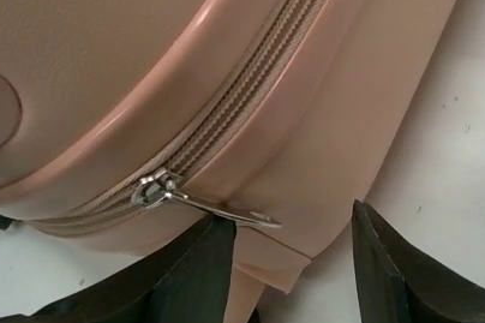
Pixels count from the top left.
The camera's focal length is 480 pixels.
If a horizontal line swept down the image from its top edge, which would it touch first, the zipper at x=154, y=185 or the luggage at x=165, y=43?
The luggage.
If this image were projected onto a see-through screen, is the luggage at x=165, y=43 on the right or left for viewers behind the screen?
Right.
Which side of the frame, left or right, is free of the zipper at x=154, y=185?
Right.
